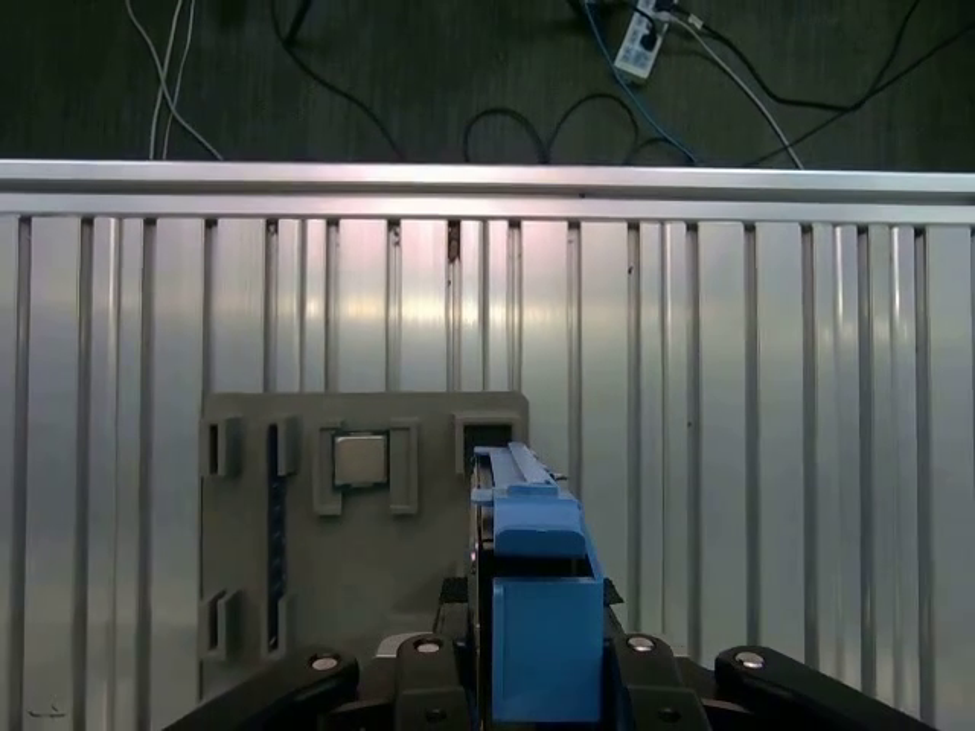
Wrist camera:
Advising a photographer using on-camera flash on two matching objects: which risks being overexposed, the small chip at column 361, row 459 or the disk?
the disk
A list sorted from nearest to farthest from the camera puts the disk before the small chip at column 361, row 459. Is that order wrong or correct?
correct
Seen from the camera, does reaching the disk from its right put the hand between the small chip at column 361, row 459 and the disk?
no
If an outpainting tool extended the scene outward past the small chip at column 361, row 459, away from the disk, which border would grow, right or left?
left
